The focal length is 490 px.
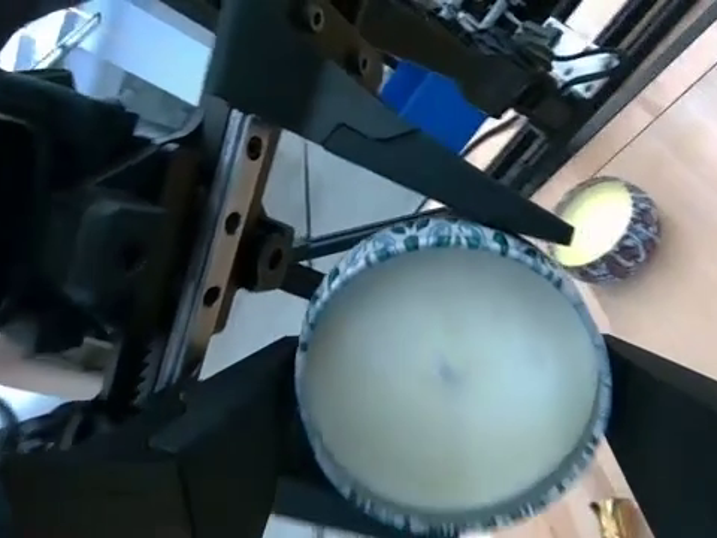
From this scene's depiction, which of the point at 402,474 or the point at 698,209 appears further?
the point at 698,209

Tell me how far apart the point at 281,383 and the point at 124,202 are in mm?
62

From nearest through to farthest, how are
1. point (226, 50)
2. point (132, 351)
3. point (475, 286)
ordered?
point (475, 286) < point (226, 50) < point (132, 351)

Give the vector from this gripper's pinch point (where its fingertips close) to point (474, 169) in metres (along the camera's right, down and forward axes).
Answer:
(0.008, -0.042, 0.003)

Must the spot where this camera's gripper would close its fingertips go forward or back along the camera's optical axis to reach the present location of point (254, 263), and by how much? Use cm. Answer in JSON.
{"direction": "forward", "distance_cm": 4.0}

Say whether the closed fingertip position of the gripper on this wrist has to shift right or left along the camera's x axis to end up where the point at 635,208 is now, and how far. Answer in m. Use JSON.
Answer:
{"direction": "right", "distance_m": 0.130}

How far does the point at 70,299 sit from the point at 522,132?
1.997 ft

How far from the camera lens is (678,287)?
24.6cm

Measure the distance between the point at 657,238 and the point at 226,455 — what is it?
26.3cm

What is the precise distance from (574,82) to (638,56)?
70mm

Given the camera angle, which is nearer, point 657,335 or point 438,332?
point 438,332

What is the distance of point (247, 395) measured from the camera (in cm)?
7.8

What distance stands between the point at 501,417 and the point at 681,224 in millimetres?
233

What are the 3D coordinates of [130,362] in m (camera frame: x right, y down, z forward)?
(-0.062, 0.025, 0.136)

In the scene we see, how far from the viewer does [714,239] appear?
238 millimetres

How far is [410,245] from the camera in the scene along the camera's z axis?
0.083 m

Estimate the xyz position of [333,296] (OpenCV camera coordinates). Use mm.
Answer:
(-4, 5, 89)

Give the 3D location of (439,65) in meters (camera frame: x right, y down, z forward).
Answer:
(0.082, -0.204, 0.478)

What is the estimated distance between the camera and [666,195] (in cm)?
27.1

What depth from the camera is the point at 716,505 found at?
0.064 meters

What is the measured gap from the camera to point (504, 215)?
10.9cm

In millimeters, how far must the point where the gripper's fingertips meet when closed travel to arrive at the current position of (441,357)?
18

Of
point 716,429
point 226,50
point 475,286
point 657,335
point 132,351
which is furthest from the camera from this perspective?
point 657,335

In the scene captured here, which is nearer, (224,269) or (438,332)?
(438,332)

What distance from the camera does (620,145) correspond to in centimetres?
31.6

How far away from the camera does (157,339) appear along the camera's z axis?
13.8 cm
